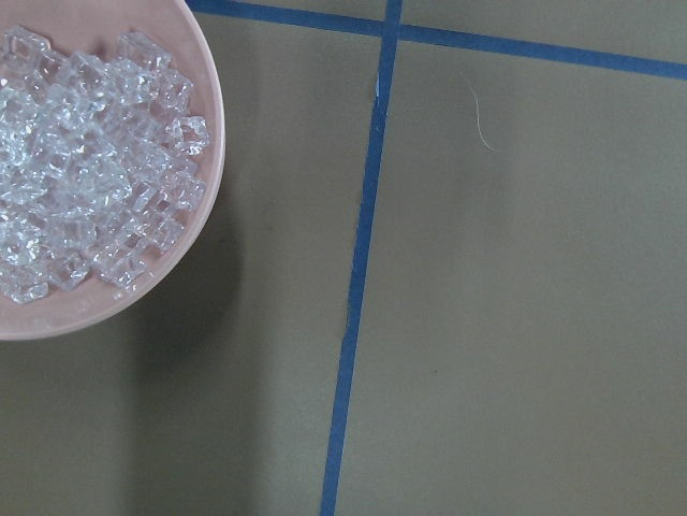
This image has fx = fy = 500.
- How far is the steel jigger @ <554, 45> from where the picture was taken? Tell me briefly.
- There isn't a steel jigger in this view.
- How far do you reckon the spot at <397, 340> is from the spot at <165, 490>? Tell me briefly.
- About 0.187m, straight-line.
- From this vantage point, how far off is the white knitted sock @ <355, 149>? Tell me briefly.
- I don't see a white knitted sock.
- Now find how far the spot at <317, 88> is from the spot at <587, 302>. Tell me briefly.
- 0.231m or so.
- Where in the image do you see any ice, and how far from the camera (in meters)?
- <87, 173>, 0.279m
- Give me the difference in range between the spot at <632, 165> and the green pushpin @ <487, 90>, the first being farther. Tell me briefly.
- This photo doesn't show any green pushpin.
